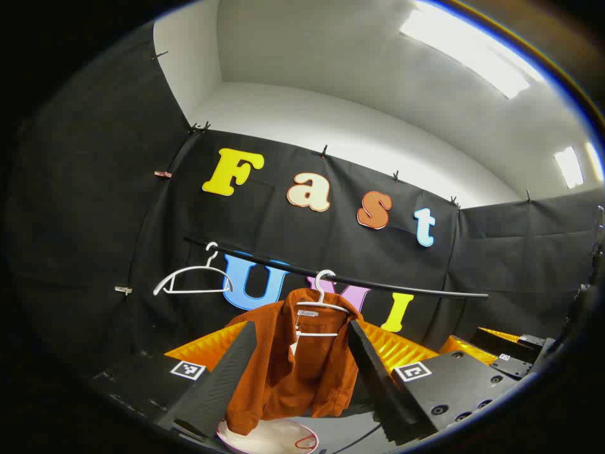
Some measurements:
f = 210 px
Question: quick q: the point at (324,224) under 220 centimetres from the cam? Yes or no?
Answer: Yes.

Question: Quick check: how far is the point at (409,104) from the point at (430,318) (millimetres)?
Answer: 2264 millimetres.

